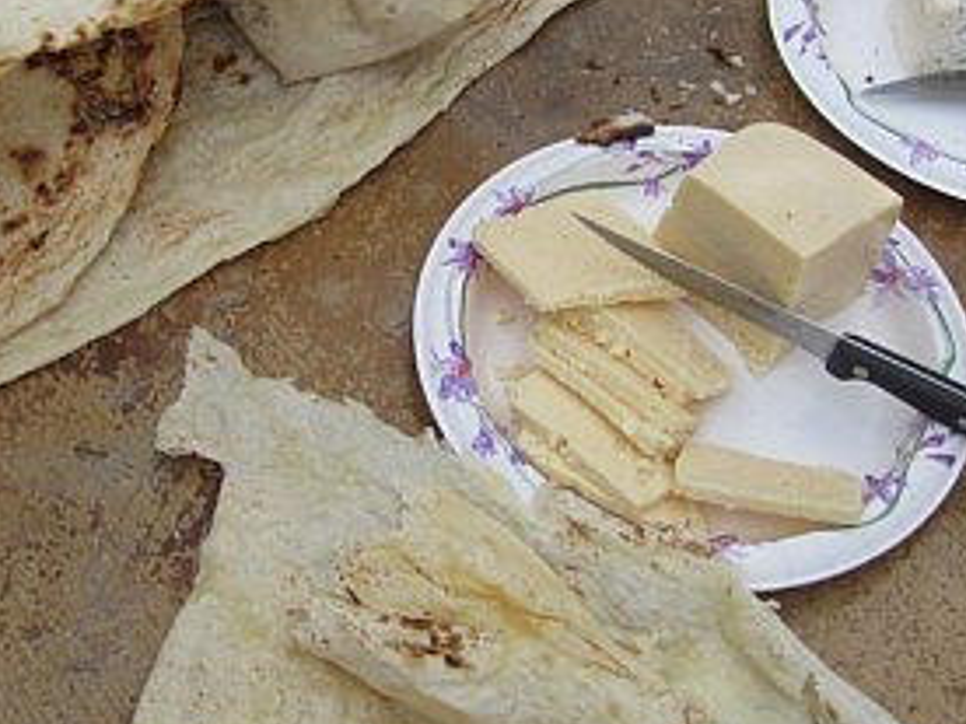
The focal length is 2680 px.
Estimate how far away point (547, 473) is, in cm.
90.3
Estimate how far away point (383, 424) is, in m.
0.919
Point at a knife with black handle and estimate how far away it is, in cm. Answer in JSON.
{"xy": [887, 375], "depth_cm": 90.4}
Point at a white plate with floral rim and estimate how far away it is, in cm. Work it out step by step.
Location: (750, 407)
Endpoints: (428, 253), (960, 463)
Size in pixels = √((960 - 428)² + (463 - 253)²) = 572 px
Real size ≈ 19.8 cm
Depth = focal length × real size / size in pixels = 2680 × 19.8 / 572 = 92.8 cm
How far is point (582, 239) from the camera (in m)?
0.947
